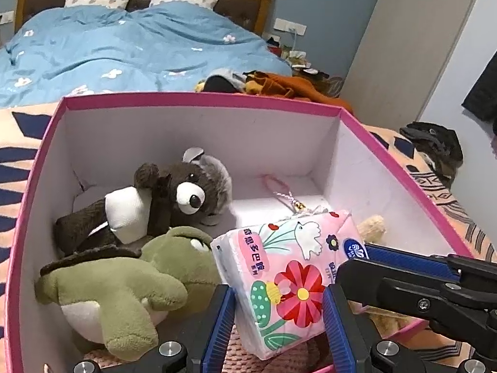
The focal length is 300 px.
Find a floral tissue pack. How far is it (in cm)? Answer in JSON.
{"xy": [280, 268], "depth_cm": 11.8}
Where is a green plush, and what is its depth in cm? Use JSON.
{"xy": [114, 302], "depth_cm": 12.3}
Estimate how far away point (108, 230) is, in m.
0.213
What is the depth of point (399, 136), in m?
0.612
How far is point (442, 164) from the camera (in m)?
1.419
